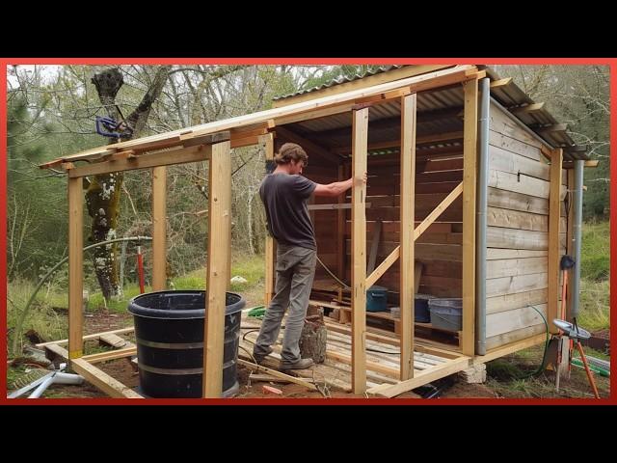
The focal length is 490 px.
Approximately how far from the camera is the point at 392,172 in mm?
6711

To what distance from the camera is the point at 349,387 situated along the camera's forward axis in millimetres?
3627

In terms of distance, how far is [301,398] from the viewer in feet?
11.4

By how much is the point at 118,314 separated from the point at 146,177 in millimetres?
3710

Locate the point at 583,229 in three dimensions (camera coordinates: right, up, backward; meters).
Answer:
(3.18, 0.03, -5.68)

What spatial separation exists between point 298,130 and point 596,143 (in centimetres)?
376

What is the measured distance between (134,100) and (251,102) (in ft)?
7.15

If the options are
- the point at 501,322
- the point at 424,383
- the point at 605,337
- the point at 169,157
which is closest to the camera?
the point at 169,157

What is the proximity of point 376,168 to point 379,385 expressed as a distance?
380 cm

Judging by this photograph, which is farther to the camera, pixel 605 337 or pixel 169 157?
pixel 605 337

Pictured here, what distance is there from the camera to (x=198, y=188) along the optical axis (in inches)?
369

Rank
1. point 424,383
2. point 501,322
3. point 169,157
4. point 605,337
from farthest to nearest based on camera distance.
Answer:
1. point 605,337
2. point 501,322
3. point 424,383
4. point 169,157

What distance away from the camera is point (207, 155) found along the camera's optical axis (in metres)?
2.94

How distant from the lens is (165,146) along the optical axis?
140 inches

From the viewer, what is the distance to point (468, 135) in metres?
4.25

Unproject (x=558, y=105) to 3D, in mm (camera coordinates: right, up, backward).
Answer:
(3315, 1667, -6520)

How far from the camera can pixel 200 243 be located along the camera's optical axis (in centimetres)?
1097

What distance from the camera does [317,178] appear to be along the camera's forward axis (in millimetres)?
7023

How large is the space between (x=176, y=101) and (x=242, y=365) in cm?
597

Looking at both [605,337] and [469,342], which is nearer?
[469,342]

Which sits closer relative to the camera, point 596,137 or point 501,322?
point 501,322

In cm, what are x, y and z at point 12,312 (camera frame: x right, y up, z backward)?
(-349, -95, -579)

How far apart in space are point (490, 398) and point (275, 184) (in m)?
2.40
